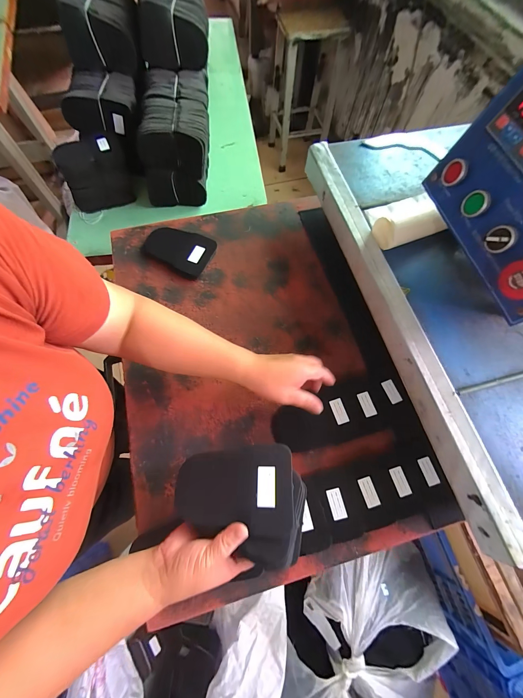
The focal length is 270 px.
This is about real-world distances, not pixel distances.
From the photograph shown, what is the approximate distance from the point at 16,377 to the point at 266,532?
279 mm

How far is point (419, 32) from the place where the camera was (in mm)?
1071

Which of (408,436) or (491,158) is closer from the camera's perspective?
(491,158)

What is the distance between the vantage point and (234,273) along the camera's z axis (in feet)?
1.88

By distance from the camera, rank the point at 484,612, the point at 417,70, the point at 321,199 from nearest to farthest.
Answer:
the point at 321,199, the point at 484,612, the point at 417,70

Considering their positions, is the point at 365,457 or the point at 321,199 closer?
the point at 365,457

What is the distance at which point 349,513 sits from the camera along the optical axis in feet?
1.32

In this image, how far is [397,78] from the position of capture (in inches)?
49.03

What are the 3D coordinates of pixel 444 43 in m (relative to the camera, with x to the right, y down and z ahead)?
(0.674, -1.124, 0.989)

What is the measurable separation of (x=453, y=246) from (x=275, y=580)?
0.59 m

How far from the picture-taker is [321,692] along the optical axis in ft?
2.21

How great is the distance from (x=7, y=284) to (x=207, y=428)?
13.04 inches

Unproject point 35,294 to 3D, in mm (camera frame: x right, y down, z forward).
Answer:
(-185, -45, 219)

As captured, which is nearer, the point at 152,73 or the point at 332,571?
the point at 152,73

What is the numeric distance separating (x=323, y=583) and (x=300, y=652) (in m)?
0.16

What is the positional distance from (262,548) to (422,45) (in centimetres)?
174.2

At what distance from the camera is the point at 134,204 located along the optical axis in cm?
70.9

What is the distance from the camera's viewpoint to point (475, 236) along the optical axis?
1.073 ft

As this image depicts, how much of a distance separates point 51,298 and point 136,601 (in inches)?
12.29

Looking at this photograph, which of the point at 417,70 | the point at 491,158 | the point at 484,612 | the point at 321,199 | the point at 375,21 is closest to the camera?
the point at 491,158

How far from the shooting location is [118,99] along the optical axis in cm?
61.3

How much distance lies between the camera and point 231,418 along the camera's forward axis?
46.3 centimetres

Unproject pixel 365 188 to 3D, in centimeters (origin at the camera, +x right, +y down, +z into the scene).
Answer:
(19.3, -29.7, 49.7)
